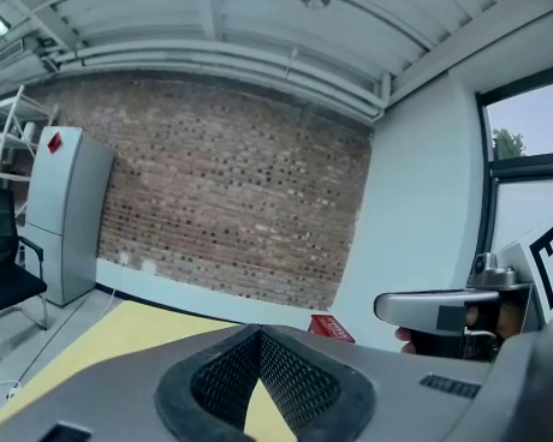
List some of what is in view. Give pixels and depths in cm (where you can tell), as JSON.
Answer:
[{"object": "grey cabinet", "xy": [61, 213]}, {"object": "window", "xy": [542, 131]}, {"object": "brick wall", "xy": [230, 207], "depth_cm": 161.6}]

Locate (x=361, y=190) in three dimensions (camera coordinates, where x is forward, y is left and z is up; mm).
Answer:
(1889, -915, 338)

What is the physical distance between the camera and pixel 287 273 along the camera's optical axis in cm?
174.7

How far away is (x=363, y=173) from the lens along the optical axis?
189.2 centimetres

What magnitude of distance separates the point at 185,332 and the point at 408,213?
1592 millimetres

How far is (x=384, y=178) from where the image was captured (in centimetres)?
163.4

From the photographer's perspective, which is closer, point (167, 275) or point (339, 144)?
point (167, 275)

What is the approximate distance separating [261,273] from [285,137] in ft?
4.408

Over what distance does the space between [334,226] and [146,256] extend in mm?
1903

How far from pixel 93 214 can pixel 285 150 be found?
1898mm

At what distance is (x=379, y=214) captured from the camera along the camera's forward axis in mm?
1593

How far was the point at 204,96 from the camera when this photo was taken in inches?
60.03

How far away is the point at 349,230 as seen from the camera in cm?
187.2

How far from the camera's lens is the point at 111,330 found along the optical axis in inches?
12.85

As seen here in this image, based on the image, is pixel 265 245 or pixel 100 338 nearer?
pixel 100 338

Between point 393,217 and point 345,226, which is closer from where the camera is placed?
point 393,217

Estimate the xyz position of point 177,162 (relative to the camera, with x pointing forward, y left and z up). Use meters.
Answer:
(1.498, 0.902, 0.557)

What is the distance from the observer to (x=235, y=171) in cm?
161.6
